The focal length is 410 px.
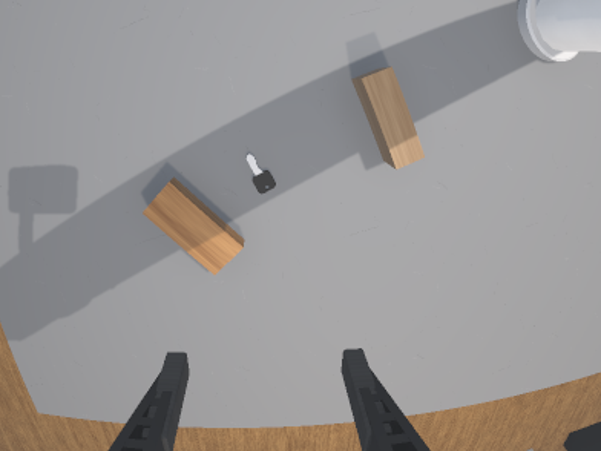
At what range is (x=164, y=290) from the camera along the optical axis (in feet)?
1.43

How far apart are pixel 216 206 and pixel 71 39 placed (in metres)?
0.23

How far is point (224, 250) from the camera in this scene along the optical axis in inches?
15.81

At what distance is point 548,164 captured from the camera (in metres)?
0.42

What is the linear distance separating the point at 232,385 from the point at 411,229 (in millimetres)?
293

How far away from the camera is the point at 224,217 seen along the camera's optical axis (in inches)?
16.24

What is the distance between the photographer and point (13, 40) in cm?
32.6

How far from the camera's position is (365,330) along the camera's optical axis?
474 millimetres

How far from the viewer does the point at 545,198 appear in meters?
0.44

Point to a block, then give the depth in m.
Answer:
(193, 226), 0.390 m

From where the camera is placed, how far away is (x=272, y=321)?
459 mm

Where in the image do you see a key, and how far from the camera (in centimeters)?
(261, 177), 39.8 centimeters

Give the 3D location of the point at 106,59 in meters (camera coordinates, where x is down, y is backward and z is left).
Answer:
(-0.165, -0.347, 0.189)

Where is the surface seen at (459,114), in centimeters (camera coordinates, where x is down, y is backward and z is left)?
(-11.5, -39.5, -16.7)
